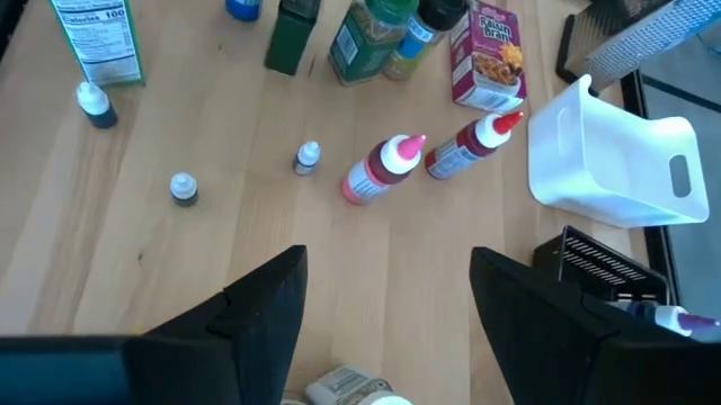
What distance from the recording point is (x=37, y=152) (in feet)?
0.89

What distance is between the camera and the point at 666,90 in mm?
2248

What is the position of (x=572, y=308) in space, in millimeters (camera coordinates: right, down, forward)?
(40, 20, 68)

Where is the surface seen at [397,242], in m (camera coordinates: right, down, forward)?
(0.037, 0.041, 0.358)

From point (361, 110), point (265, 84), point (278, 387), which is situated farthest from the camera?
point (361, 110)

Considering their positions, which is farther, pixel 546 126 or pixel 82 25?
pixel 546 126

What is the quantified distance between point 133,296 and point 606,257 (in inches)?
17.85

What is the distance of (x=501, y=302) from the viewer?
8.8cm

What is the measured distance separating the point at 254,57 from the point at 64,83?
0.15 metres

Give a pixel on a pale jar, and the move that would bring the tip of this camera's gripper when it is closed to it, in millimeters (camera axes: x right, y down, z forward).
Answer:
[355, 387], offset (-13, 106, 133)

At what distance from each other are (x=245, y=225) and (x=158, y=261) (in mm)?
70

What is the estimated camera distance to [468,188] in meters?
0.41

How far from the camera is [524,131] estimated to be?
1.521ft

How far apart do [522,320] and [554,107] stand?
0.42m

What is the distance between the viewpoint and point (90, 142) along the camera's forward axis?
11.23 inches

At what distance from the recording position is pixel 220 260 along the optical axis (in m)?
0.30

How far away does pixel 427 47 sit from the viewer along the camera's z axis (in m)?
0.36

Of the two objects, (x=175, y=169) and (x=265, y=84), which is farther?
(x=265, y=84)
